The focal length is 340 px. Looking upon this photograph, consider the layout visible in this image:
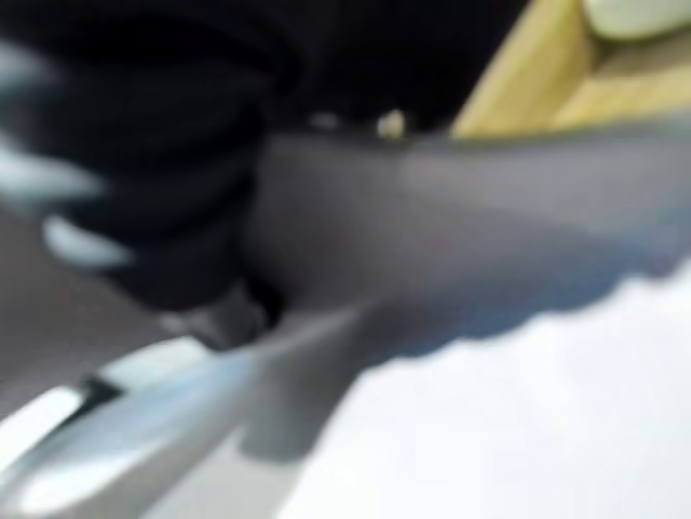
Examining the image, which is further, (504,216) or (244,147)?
(504,216)

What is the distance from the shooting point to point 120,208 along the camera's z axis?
6.2 centimetres

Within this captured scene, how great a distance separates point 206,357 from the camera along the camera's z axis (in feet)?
0.455

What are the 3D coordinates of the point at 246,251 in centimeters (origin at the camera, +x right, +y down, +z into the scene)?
(-2.4, -0.7, 10.0)

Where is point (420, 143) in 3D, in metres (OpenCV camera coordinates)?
(0.027, -0.039, 0.101)

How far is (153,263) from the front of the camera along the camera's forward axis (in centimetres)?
7.1

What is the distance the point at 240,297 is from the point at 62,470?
0.105 meters

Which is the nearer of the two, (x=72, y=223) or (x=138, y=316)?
(x=72, y=223)

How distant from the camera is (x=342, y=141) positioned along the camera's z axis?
99 millimetres

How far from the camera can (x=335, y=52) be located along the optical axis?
0.250 feet

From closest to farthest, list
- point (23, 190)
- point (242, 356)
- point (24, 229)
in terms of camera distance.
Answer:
1. point (23, 190)
2. point (24, 229)
3. point (242, 356)

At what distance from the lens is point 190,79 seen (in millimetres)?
52

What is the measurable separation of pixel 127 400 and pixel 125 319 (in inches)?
1.25

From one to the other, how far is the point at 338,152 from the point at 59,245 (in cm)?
7.2

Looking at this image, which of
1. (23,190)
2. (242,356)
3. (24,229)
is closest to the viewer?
(23,190)

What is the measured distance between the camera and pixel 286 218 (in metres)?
0.108

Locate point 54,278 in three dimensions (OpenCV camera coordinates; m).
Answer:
(-0.083, 0.001, 0.103)

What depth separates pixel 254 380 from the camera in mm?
124

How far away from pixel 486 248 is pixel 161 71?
0.102 metres

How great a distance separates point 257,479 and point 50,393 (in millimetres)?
97

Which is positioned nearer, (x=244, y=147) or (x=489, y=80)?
(x=244, y=147)

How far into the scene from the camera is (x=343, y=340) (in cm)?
12.6

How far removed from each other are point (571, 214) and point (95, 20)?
0.421 ft
